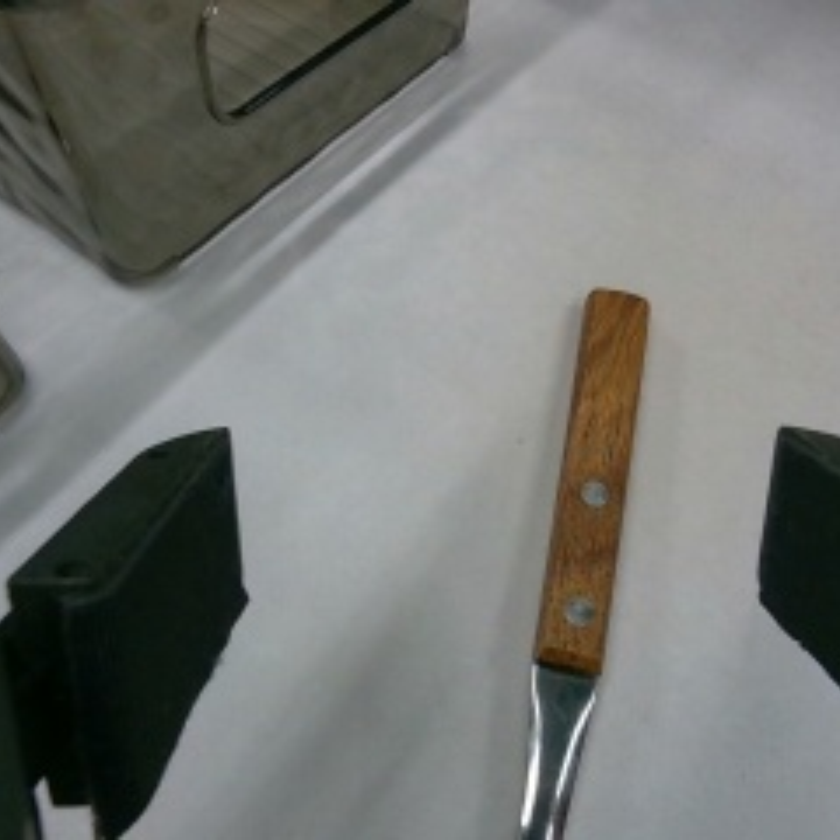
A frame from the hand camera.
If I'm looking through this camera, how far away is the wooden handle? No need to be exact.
about 19 centimeters
